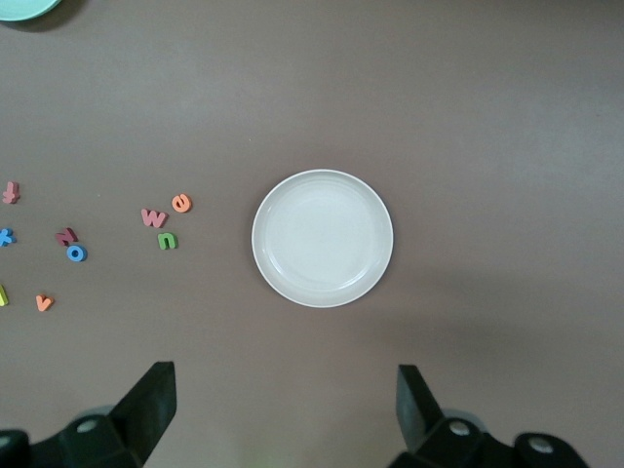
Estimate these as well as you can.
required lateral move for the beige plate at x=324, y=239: right
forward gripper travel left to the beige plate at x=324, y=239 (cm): 38.8
